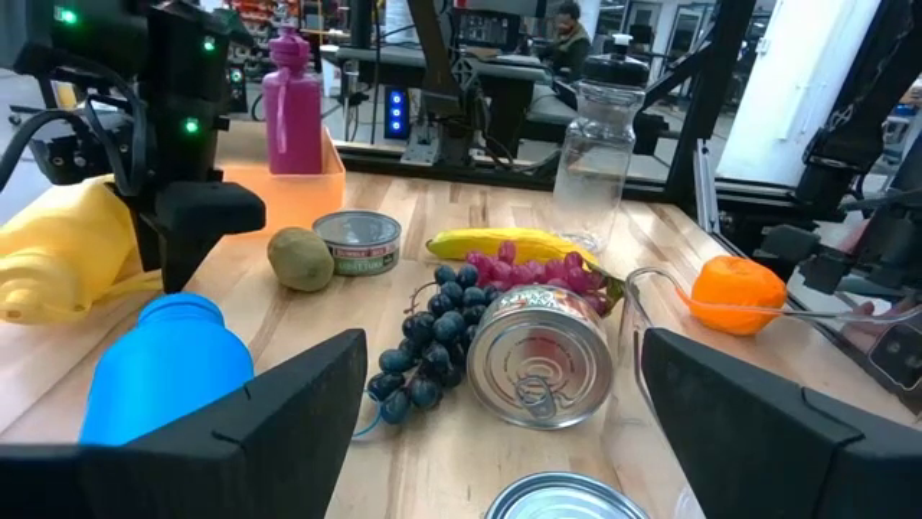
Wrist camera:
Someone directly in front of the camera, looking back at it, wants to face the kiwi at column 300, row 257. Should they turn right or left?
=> Right
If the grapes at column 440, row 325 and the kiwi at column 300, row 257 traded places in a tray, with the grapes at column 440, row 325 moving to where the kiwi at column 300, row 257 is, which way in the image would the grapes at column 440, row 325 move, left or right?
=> Left
